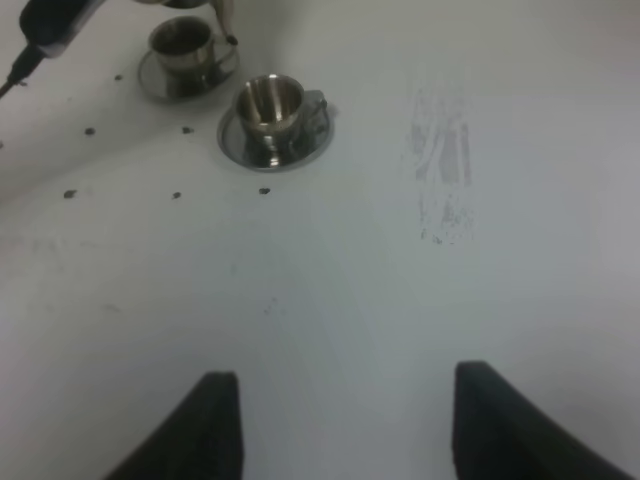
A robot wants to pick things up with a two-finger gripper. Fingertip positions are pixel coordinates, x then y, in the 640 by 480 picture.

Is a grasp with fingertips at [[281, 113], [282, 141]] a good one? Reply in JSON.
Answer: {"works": false, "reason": "too_narrow"}

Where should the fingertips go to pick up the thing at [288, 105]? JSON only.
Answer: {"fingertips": [[219, 124], [315, 145]]}

